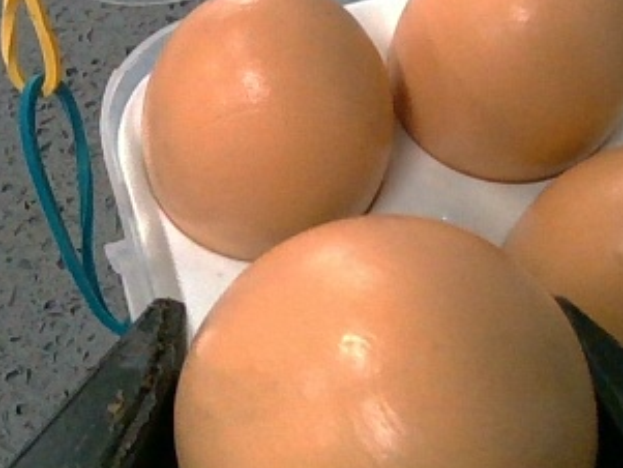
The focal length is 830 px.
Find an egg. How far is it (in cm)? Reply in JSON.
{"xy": [386, 398], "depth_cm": 6.9}
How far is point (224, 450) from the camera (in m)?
0.075
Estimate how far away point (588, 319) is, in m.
0.093
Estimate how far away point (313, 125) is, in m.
0.121
